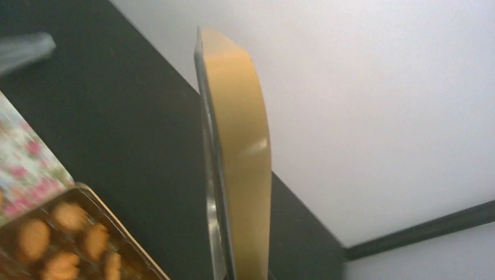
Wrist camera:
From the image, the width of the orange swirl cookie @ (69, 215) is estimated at 3.8 cm.
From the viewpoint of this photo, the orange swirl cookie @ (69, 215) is 28.3 cm away.
